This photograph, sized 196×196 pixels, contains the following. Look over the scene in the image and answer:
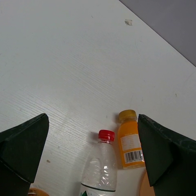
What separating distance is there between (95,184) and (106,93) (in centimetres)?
19.8

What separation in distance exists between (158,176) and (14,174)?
0.278ft

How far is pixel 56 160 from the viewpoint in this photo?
0.29 meters

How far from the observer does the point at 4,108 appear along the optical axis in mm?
281

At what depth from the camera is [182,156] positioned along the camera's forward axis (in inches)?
2.72

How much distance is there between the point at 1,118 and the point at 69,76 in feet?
0.51

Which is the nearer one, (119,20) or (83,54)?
(83,54)

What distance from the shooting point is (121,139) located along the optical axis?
0.33m

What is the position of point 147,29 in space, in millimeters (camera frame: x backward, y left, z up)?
(-516, -160, 222)

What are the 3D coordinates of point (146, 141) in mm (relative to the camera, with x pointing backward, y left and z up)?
(-119, -37, -33)

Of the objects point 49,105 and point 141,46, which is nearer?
point 49,105

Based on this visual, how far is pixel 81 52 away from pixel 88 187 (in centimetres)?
28.3

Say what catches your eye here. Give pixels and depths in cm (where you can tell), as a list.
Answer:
- clear red-capped bottle (103, 163)
- orange bottle (129, 144): 31.4 cm

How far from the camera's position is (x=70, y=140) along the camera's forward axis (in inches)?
12.44

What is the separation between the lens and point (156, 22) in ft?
1.65

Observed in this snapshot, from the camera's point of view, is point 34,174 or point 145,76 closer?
point 34,174

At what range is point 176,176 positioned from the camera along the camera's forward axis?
7.4cm

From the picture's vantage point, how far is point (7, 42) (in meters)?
0.32
